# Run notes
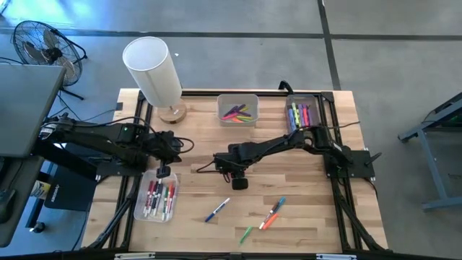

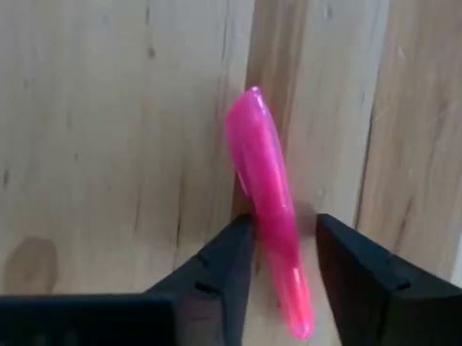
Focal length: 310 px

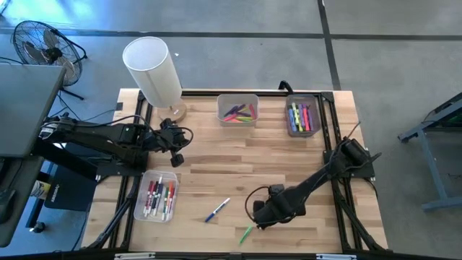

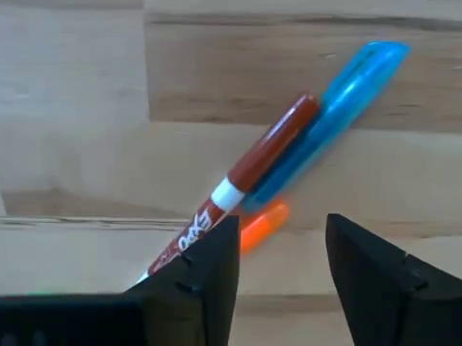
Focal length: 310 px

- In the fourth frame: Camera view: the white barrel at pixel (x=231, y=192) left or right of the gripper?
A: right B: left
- B: left
